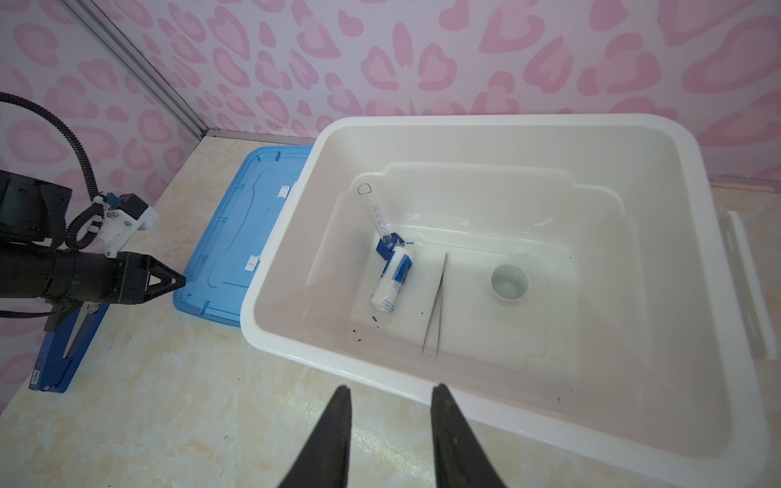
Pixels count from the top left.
1. If the camera image were flipped horizontally, on which side of the tiny cup @ x=509, y=283 would the blue-based cylinder @ x=378, y=216 appear, left or right?
right
2. When packing items in order from the camera's right side to its left side, would the gripper be packed after the metal tweezers @ x=437, y=308?
yes
3. Taking max over x of the image's centre point and the tiny cup @ x=509, y=283, which would be picked, the centre or the object?
the object
